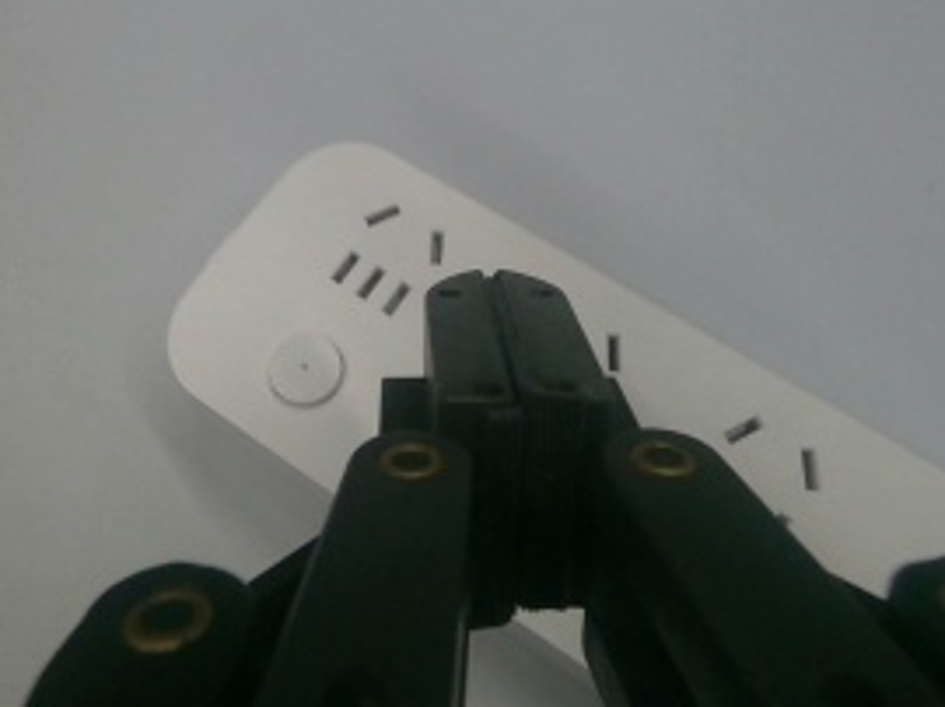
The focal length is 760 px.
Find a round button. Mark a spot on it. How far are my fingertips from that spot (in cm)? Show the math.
Where the fingertips would meet: at (465, 331), depth ~ 11.2 cm
Round button: at (306, 372), depth ~ 14.9 cm
Ahead = object depth - fingertip depth = 14.9 - 11.2 = 3.7 cm
Right of the fingertips ~ -2.8 cm
Down from the fingertips ~ 1.0 cm
Distance = sqrt(ahead**2 + right**2 + down**2) = sqrt(3.7**2 + (-2.8)**2 + 1.0**2) = 4.7 cm
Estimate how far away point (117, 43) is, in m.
0.223
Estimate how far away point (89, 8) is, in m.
0.228
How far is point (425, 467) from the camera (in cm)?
7.1
